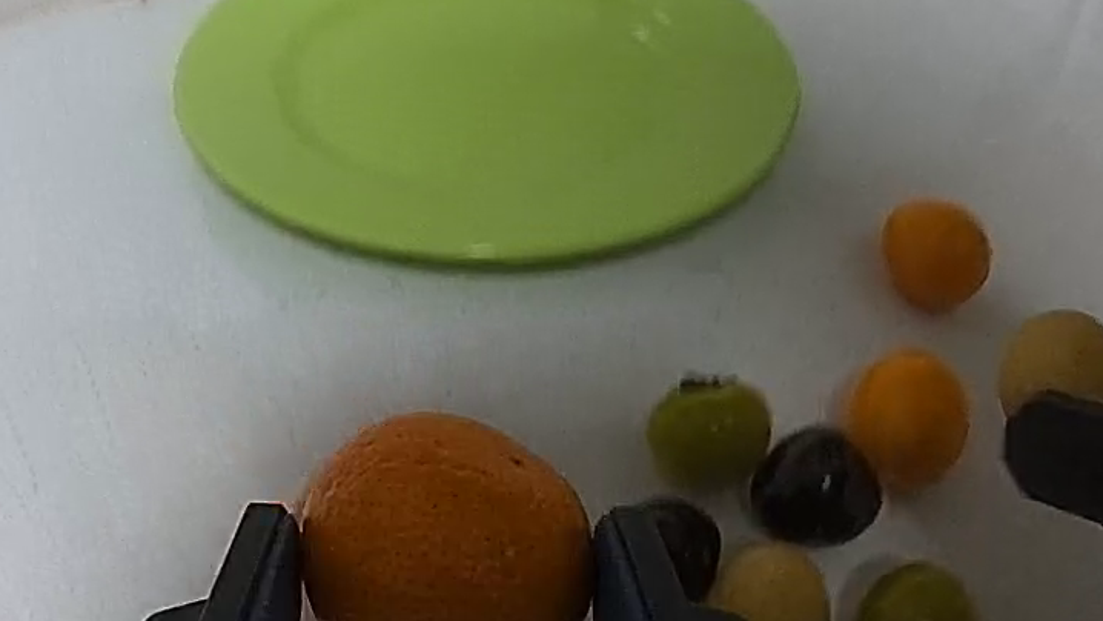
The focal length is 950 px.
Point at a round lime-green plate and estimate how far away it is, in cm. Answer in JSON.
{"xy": [435, 89], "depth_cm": 33.3}
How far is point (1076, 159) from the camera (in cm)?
31.5
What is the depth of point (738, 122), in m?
0.300
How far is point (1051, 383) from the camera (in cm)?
13.7
